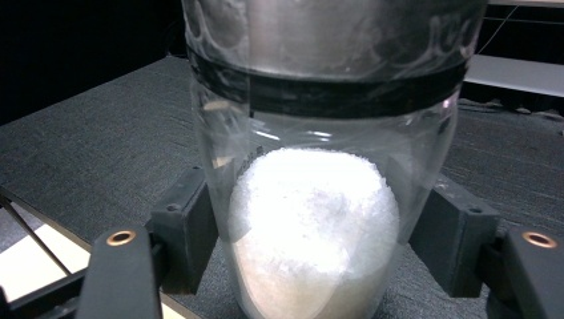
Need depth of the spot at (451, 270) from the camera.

about 75 millimetres

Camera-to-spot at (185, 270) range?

about 73 millimetres

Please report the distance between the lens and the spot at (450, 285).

about 76 millimetres

